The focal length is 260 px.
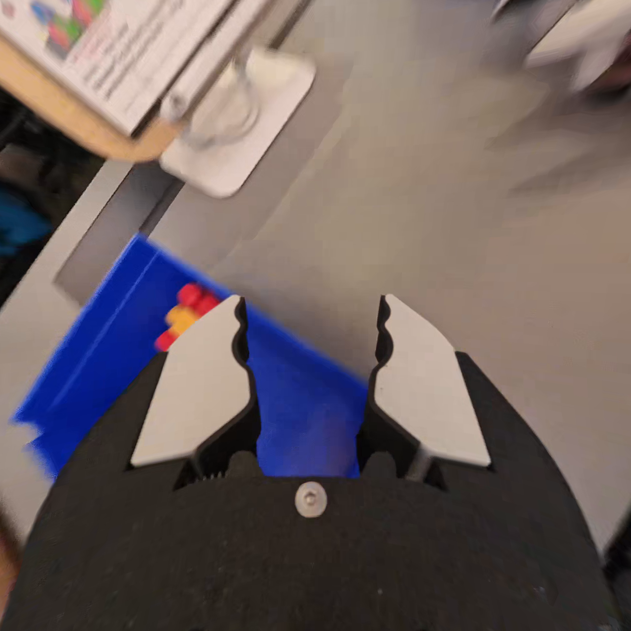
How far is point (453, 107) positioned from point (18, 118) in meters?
1.764

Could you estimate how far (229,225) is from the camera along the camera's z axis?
13.91 inches

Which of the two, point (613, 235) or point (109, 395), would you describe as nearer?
point (613, 235)

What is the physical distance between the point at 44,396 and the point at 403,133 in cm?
47.4

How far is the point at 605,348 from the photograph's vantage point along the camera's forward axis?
0.224 m

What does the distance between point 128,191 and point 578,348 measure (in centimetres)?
59.8

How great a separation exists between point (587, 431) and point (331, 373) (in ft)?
0.709

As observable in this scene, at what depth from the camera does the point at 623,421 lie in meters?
0.211

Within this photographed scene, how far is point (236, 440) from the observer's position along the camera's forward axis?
0.225 feet

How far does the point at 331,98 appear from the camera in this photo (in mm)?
355

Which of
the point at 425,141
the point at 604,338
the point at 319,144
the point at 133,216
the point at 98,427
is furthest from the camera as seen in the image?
the point at 133,216

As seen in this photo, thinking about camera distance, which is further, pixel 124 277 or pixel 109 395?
pixel 109 395

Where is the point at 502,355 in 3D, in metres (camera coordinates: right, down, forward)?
(0.171, 0.036, 0.242)

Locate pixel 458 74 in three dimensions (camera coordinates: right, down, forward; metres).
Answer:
(0.170, -0.286, 0.314)

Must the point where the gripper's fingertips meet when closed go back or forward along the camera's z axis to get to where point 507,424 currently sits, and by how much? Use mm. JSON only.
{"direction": "back", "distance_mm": 77}

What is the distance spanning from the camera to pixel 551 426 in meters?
0.222

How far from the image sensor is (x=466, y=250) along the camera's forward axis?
0.269m

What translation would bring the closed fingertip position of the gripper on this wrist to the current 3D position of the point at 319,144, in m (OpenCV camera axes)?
(0.006, -0.213, 0.201)

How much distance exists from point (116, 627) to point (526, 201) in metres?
0.365

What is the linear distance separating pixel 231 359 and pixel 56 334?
47.3cm

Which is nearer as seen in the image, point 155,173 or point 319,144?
point 319,144

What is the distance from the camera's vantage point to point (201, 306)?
0.288m

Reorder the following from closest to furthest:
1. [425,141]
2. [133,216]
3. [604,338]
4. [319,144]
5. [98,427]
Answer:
[98,427], [604,338], [425,141], [319,144], [133,216]

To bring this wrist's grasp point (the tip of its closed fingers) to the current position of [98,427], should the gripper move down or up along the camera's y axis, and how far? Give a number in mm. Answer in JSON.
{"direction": "down", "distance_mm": 37}

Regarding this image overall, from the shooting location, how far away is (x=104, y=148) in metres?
0.225

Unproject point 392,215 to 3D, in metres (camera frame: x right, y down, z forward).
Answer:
(0.086, -0.112, 0.298)

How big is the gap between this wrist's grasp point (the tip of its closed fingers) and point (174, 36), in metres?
0.266
